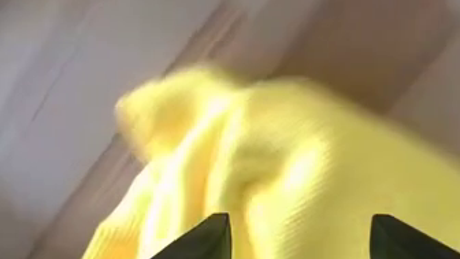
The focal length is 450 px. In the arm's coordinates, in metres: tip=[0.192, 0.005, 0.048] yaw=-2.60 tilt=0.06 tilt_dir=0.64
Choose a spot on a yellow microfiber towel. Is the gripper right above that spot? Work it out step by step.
Yellow microfiber towel: at (264, 151)
Going straight down, the gripper lands at: (304, 189)
Gap right in the image ~ -0.013 m
Gap up in the image ~ 0.009 m
Image right, in the arm's axes = (cos(yaw), sin(yaw)) = (cos(-2.60), sin(-2.60)) = (-0.857, -0.516)
Image up, in the arm's axes = (-sin(yaw), cos(yaw)) = (0.516, -0.857)
Move = gap right * image right + gap up * image up = -0.013 * (-0.857, -0.516) + 0.009 * (0.516, -0.857) = (0.016, -0.001) m
New position = tip + move = (0.192, 0.005) + (0.016, -0.001) = (0.208, 0.004) m
Distance to move = sqrt(0.016**2 + (-0.001)**2) = 0.016 m
Lined up (within 0.02 m)? 0.016 < 0.02, so yes
